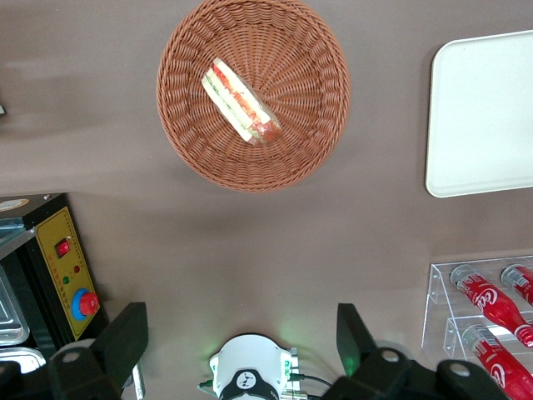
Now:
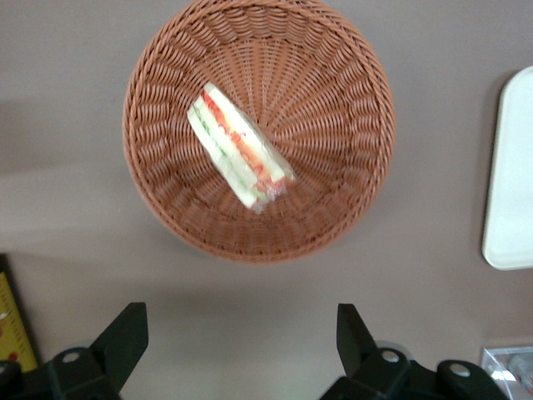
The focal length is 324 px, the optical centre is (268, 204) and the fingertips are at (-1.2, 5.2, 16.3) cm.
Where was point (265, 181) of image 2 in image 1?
[257, 123]
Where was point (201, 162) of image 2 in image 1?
[212, 118]
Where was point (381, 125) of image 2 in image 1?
[340, 86]
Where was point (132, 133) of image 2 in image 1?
[163, 95]
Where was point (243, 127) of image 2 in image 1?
[242, 88]
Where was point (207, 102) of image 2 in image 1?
[216, 72]
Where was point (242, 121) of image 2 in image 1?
[241, 84]
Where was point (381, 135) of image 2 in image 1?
[340, 93]
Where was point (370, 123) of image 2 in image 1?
[333, 85]
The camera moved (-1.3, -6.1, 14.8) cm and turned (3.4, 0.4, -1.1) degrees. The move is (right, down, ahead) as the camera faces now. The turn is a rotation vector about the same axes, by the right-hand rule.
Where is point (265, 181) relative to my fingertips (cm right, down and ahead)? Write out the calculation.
In image 1: (257, 123)
Lens distortion: small
Corrected for the turn = (257, 123) rotated by (-3.4, -0.4, 1.1) degrees = (256, 143)
Shift in y = 143 − 181 = -38 px
Pixels from centre = 143 − 204 = -61 px
Depth = (focal length × move down − pixels from centre × move ahead) / shift = (324 × (-6.1) − (-61) × 14.8) / (-38) = (-1976.4 − (-902.8)) / (-38) = -1073.6 / (-38) = 28.3 cm
Right of the camera = (x − centre x) × depth / focal length = (265 − 268) × 28.3 / 324 = -0.3 cm
Down from the camera = (y − centre y) × depth / focal length = (181 − 204) × 28.3 / 324 = -2.0 cm
From the fingertips = (right, down, depth) − fingertips = (-0.3, -2.0, 28.3) − (-1.2, 5.2, 16.3) = (0.9, -7.2, 12.0) cm
Between the fingers? no
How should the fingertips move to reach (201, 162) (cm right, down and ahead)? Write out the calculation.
In image 1: (212, 118)
Lens distortion: small
Corrected for the turn = (212, 118) rotated by (-3.4, -0.4, 1.1) degrees = (212, 137)
Shift in y = 137 − 162 = -25 px
Pixels from centre = 137 − 204 = -67 px
Depth = (focal length × move down − pixels from centre × move ahead) / shift = (324 × (-6.1) − (-67) × 14.8) / (-25) = (-1976.4 − (-991.6)) / (-25) = -984.8 / (-25) = 39.4 cm
Right of the camera = (x − centre x) × depth / focal length = (201 − 268) × 39.4 / 324 = -8.1 cm
Down from the camera = (y − centre y) × depth / focal length = (162 − 204) × 39.4 / 324 = -5.1 cm
From the fingertips = (right, down, depth) − fingertips = (-8.1, -5.1, 39.4) − (-1.2, 5.2, 16.3) = (-6.9, -10.3, 23.1) cm
Between the fingers? no
